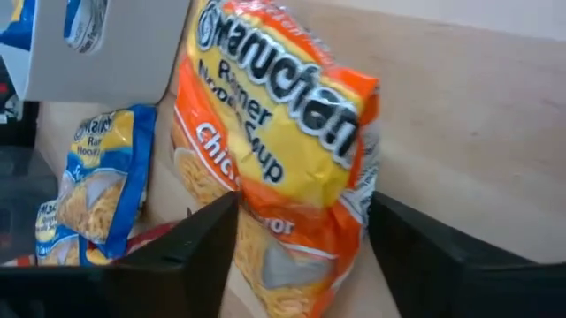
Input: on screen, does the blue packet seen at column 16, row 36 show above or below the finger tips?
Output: above
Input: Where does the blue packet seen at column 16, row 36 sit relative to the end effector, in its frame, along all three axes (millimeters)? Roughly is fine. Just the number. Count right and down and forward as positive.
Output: [-170, -63, +90]
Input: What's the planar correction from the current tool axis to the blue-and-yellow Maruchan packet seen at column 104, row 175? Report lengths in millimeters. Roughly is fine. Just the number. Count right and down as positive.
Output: [-153, +39]
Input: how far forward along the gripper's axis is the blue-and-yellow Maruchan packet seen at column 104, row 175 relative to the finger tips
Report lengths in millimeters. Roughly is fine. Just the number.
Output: 114
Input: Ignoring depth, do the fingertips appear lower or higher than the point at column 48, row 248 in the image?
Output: higher
